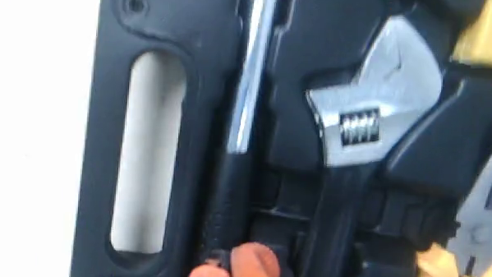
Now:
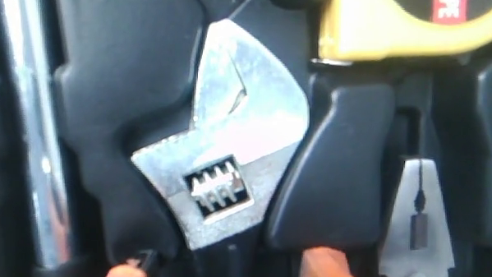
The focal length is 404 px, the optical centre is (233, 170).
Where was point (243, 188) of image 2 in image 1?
[377, 132]
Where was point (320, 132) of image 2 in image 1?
[445, 106]
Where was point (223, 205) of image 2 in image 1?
[359, 141]
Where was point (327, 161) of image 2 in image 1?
[444, 127]
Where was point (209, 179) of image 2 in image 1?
[357, 120]
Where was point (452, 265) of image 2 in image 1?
out of view
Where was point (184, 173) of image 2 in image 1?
[341, 111]
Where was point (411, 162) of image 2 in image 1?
out of view
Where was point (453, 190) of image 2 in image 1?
out of view
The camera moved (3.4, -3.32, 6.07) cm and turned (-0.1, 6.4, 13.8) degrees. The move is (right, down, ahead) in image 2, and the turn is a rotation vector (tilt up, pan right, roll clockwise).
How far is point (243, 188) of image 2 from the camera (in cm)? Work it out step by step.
Same point in image 1: (377, 132)
Lens distortion: small
With the camera's turn undone = (377, 132) rotated by (0.1, -6.4, -13.8) degrees = (316, 106)
Shift in y = 106 - 188 = -82 px
Pixels from centre = 106 - 170 = -64 px
Depth = (focal length * move down - pixels from centre * move ahead) / shift = (404 * (-3.32) - (-64) * 6.07) / (-82) = (-1341.28 - (-388.48)) / (-82) = -952.8 / (-82) = 11.6 cm
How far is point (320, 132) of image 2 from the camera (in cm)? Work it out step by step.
Same point in image 1: (445, 106)
Lens distortion: small
With the camera's turn undone = (445, 106) rotated by (0.1, -6.4, -13.8) degrees = (371, 67)
Shift in y = 67 - 132 = -65 px
Pixels from centre = 67 - 170 = -103 px
Depth = (focal length * move down - pixels from centre * move ahead) / shift = (404 * (-3.32) - (-103) * 6.07) / (-65) = (-1341.28 - (-625.21)) / (-65) = -716.07 / (-65) = 11.0 cm
